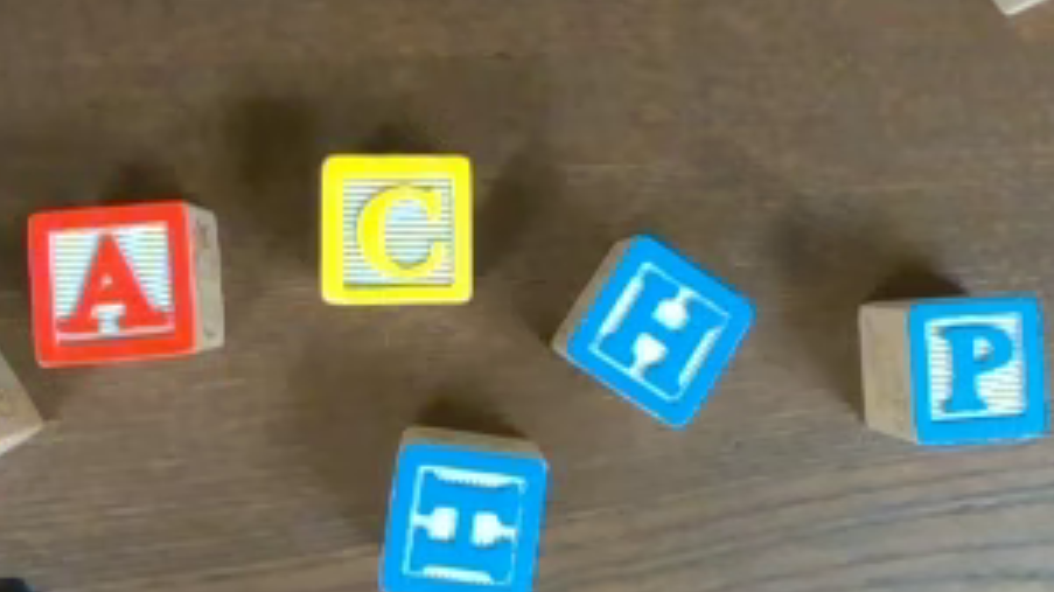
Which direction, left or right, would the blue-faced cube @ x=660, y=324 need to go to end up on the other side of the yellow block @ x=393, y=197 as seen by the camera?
left
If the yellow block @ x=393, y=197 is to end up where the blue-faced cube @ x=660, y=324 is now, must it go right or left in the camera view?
right
